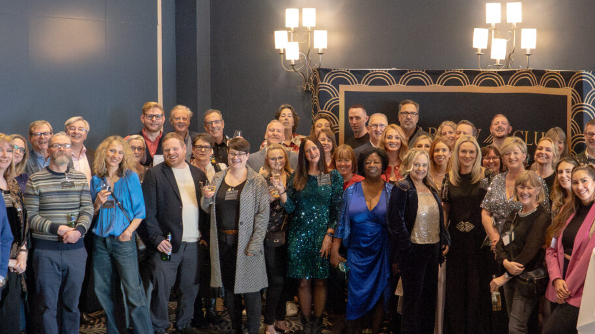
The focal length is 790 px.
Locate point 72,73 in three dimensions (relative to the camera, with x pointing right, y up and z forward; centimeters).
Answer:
(-226, 95, 837)

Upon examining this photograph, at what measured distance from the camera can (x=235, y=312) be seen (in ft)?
18.4

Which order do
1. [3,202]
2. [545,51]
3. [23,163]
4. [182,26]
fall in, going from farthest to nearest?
[182,26] → [545,51] → [23,163] → [3,202]

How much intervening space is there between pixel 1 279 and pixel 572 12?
5543mm

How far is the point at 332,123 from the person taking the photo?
23.5 ft

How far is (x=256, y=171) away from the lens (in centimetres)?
621

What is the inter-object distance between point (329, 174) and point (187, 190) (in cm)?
98

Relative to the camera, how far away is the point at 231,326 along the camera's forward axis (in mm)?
5997

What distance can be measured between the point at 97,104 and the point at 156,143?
6.39 ft

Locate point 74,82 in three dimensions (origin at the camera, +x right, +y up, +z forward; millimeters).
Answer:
(-2248, 857, 8396)

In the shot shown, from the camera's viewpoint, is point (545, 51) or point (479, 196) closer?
point (479, 196)

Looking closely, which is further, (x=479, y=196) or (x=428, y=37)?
(x=428, y=37)

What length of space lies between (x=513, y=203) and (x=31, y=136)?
3074mm

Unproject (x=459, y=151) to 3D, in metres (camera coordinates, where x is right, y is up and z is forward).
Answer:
(1.06, 0.10, 5.09)

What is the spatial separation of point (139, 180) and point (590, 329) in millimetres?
3121

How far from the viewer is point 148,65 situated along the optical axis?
360 inches

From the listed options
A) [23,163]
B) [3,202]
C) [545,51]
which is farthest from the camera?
[545,51]

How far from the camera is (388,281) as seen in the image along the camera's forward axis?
5339mm

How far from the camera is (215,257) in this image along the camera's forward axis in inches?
218

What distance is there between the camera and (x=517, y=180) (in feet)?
14.7

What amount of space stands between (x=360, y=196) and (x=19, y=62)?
13.8 ft

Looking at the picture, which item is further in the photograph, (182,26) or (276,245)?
(182,26)

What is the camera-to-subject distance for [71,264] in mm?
5170
